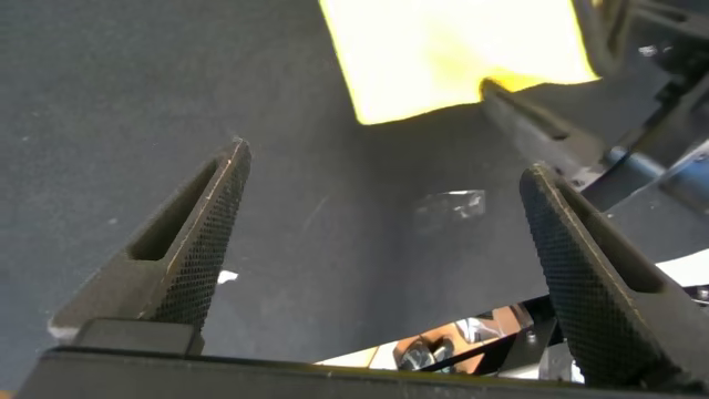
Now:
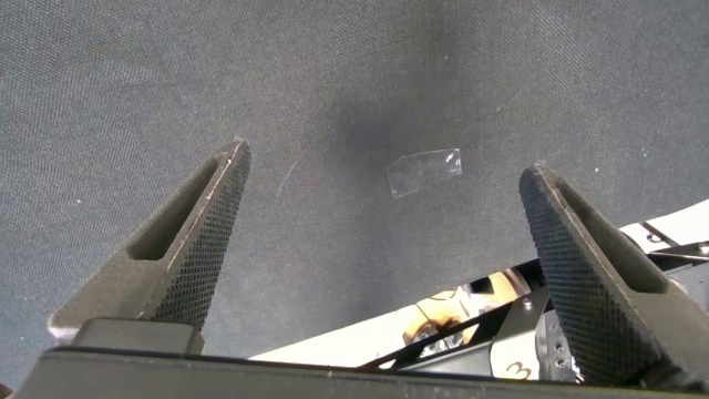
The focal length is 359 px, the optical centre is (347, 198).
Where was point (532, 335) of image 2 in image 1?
[535, 369]
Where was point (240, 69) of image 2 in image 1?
[283, 107]
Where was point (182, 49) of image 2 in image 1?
[229, 86]
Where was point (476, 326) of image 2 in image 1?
[481, 356]
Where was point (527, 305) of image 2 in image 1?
[531, 338]
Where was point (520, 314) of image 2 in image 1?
[523, 347]
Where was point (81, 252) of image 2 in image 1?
hidden
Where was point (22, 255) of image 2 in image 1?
[50, 272]
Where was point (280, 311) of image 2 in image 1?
[296, 336]
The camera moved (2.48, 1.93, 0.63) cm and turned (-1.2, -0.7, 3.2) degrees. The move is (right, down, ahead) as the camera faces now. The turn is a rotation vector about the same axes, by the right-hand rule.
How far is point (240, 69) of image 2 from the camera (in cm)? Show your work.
Match in image 1: (283, 107)
Lens distortion: small
With the camera's turn undone = (283, 107) rotated by (1.2, 0.7, -3.2) degrees = (282, 103)
Parallax in x = 282 - 240 = 42 px
Pixels from centre = 282 - 347 = -65 px
Depth = (focal length * move right - pixels from centre * move ahead) / parallax = (359 * 2.48 - (-65) * 0.63) / 42 = (890.32 - (-40.95)) / 42 = 931.27 / 42 = 22.2 cm
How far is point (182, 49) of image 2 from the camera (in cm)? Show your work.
Match in image 1: (229, 86)
Lens distortion: small
With the camera's turn undone = (229, 86) rotated by (1.2, 0.7, -3.2) degrees = (227, 85)
Parallax in x = 227 - 182 = 45 px
Pixels from centre = 227 - 347 = -120 px
Depth = (focal length * move right - pixels from centre * move ahead) / parallax = (359 * 2.48 - (-120) * 0.63) / 45 = (890.32 - (-75.6)) / 45 = 965.92 / 45 = 21.5 cm
